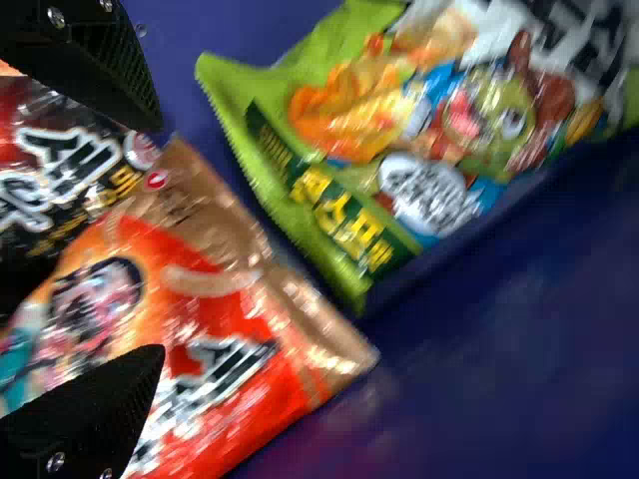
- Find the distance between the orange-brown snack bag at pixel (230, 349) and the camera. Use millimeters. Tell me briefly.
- It's roughly 188 mm from the lens.
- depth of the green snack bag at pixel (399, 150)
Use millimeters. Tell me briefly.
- That's 196 mm.
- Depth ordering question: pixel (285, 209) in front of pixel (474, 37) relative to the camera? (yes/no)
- No
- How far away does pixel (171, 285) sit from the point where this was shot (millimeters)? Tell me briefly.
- Somewhere near 196 mm.
